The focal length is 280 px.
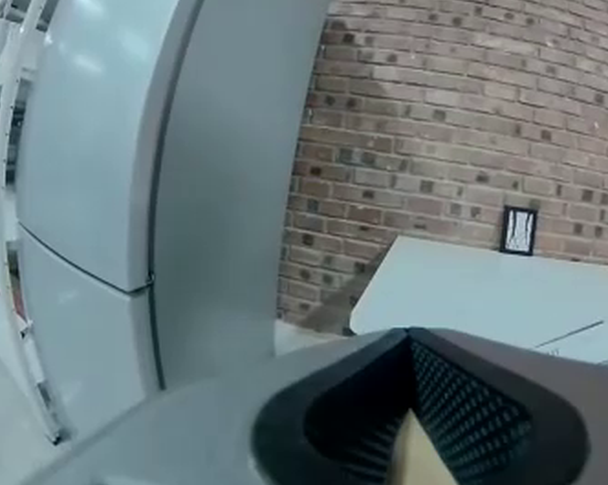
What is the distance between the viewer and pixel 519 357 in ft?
0.227

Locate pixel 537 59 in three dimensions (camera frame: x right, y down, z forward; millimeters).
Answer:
(718, -592, 544)

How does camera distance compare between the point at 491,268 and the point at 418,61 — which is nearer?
the point at 491,268

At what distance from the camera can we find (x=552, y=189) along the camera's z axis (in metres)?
0.614

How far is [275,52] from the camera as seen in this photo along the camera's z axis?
23.12 inches

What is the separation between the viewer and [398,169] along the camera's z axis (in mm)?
800

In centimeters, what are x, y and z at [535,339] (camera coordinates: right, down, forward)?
(26.5, 13.3, 25.2)

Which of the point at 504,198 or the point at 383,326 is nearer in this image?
the point at 383,326

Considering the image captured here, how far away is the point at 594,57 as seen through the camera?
1.461 ft

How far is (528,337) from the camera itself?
25.8cm

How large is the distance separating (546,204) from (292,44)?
2.977 feet

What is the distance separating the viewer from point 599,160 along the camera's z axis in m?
0.522

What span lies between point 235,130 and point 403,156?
50.5cm

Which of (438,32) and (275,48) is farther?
(438,32)

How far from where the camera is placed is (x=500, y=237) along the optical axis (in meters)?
0.696

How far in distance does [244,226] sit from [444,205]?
578mm

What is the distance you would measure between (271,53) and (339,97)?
32.1cm
